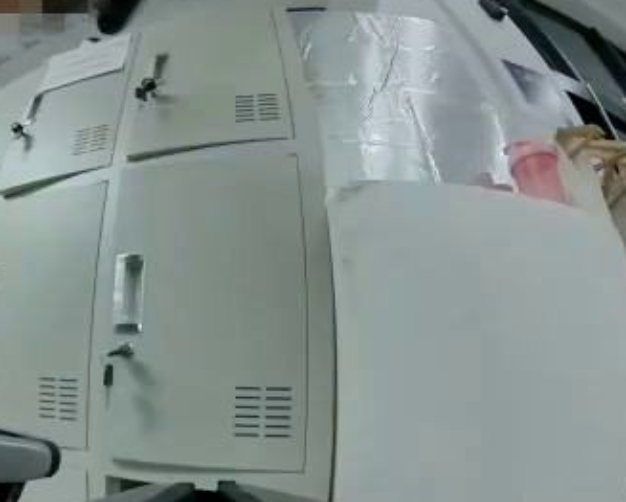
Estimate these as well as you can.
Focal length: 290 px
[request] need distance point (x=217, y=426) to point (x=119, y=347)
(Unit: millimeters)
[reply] 150mm
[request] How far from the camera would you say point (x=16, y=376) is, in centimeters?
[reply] 24.0cm
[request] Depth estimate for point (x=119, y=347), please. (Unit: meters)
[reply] 0.268m
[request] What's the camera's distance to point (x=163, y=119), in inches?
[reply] 17.1in
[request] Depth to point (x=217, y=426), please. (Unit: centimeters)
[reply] 27.0cm
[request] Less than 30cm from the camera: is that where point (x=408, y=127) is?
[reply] no
